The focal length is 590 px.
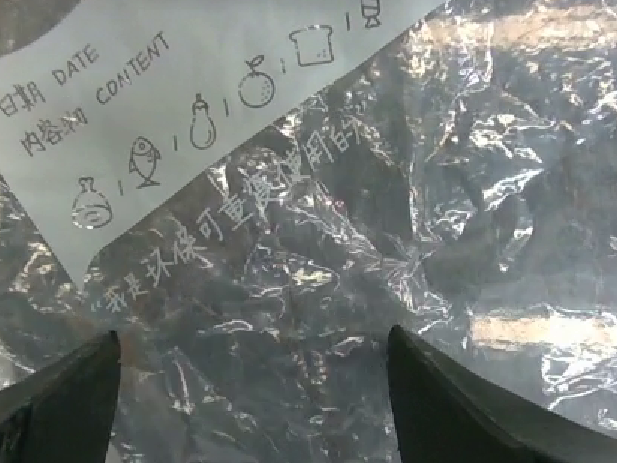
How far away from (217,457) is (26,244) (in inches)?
3.22

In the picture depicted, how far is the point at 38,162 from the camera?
157 mm

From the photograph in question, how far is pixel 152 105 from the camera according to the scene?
0.503 feet

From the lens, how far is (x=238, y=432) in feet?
0.53

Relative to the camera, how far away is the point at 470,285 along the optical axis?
0.15m

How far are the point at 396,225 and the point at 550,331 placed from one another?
0.05 meters

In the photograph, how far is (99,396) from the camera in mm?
122

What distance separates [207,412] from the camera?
0.16 meters

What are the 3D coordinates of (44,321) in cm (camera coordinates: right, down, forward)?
(-7.6, 2.6, 16.2)

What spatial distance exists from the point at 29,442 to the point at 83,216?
0.09 meters

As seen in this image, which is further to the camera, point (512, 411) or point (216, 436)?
point (216, 436)

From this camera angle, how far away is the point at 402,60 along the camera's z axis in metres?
0.15

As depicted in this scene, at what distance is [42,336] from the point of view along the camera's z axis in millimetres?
163

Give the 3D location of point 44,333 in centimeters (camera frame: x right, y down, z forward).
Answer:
(-7.7, 2.9, 16.2)

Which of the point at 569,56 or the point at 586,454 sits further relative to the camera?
the point at 569,56

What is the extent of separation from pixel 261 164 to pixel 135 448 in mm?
90

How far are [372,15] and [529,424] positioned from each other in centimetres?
10.1

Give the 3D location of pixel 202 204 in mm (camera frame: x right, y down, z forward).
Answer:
(-28, -7, 155)

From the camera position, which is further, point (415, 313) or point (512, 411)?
point (415, 313)

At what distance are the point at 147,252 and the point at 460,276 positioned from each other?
0.08 metres

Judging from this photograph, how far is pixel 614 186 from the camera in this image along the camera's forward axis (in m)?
0.15
